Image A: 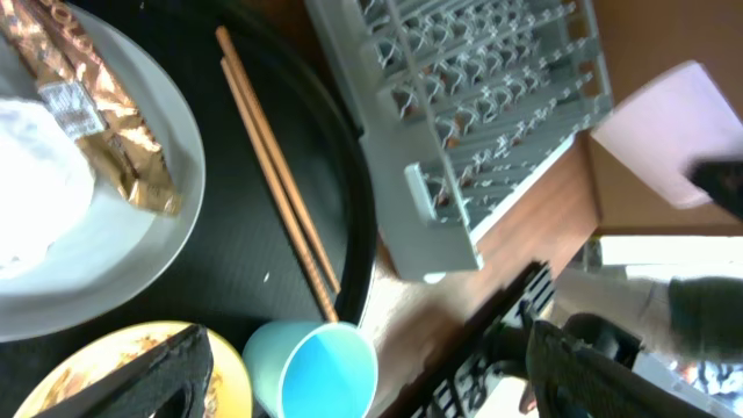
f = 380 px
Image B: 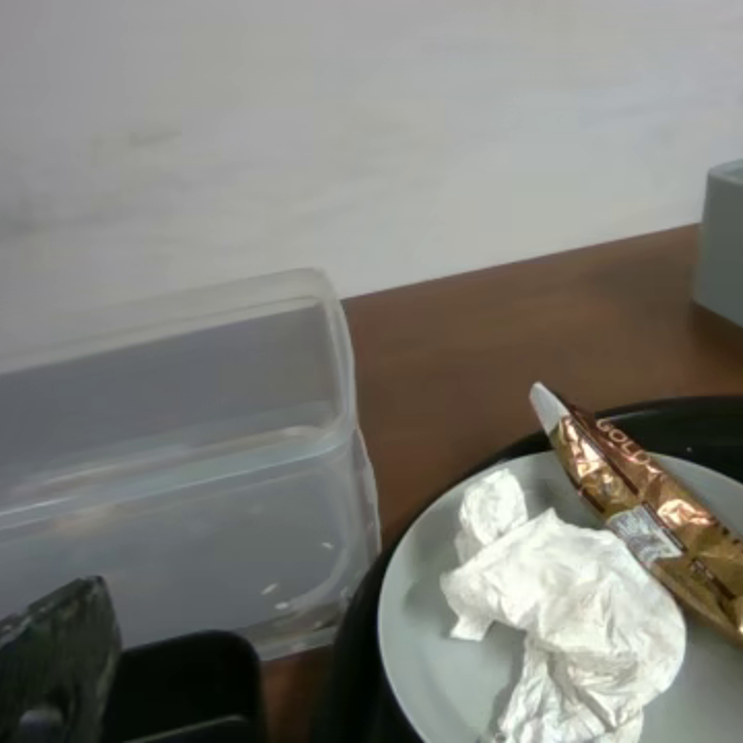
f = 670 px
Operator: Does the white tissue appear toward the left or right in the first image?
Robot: left
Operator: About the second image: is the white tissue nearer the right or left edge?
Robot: right
